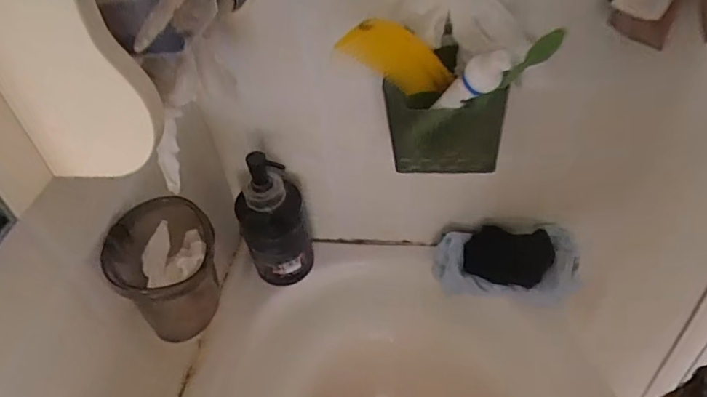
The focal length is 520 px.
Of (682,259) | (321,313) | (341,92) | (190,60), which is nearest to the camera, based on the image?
(190,60)

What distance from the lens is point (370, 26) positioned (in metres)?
0.391

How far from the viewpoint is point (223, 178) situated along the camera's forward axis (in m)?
0.668

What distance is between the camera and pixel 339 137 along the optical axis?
60.3 centimetres

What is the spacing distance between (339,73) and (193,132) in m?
0.209

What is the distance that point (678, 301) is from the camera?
2.892 feet

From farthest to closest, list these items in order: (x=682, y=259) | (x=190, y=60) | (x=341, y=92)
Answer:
(x=682, y=259)
(x=341, y=92)
(x=190, y=60)

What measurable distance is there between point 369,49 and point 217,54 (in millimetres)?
192

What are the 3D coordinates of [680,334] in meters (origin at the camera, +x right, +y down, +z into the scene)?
(0.590, 0.246, 0.933)

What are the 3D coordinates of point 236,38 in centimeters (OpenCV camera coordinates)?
(-11.8, -16.1, 51.9)

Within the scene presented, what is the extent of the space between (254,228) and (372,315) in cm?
20.2

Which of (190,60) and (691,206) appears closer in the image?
(190,60)

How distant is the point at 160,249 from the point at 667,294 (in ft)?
2.703

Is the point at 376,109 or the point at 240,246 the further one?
the point at 240,246

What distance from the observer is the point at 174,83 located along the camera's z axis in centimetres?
35.5

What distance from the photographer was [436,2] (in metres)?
0.492

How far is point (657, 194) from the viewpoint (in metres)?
0.729

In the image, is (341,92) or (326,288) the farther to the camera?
(326,288)

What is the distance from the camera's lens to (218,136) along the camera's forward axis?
2.053 feet

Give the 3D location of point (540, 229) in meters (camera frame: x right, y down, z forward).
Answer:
(0.231, 0.038, 0.639)

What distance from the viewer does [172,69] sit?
35.1 cm

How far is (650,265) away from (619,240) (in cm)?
8.5

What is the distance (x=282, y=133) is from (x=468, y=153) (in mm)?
224
